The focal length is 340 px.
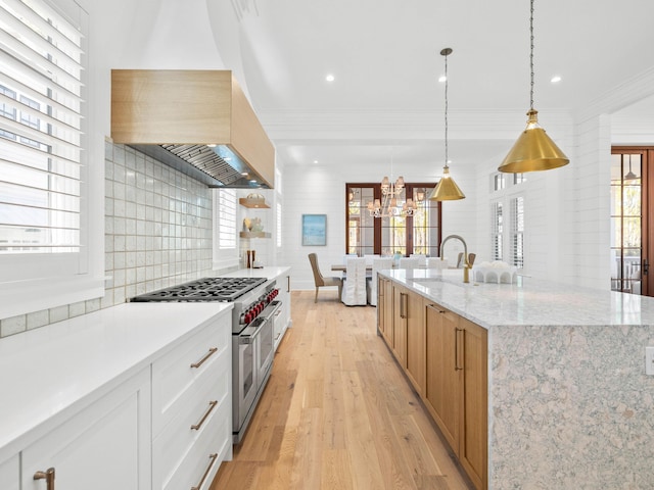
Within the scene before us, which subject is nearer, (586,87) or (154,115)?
(154,115)

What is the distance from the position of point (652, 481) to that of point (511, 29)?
11.8 feet

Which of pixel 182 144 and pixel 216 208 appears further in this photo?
pixel 216 208

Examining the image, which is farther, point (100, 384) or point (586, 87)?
point (586, 87)

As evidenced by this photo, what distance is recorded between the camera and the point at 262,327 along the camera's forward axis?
239cm

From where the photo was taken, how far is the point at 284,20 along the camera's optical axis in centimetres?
311

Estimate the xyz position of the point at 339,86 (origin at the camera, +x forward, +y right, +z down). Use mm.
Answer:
(4352, 165, -2049)

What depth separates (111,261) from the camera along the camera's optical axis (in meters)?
1.75

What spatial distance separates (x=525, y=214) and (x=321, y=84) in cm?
464

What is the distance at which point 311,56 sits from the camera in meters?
3.67

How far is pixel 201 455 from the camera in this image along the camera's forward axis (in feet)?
4.72

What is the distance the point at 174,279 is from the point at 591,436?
2.48 m

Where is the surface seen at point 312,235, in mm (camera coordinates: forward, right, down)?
(8461, -372, -243)

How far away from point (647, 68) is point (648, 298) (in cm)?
363

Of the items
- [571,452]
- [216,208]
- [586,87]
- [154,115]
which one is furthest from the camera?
[586,87]

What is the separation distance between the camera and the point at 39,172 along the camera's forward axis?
1.22 m

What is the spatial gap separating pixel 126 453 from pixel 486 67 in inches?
184

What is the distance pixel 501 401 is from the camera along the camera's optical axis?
53.3 inches

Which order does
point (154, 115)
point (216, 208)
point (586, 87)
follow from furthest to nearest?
point (586, 87), point (216, 208), point (154, 115)

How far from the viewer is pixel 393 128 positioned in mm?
5129

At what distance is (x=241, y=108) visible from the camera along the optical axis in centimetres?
207

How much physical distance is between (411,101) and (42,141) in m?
4.54

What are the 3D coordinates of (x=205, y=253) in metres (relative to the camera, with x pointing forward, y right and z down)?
(3.10, -1.11, 0.08)
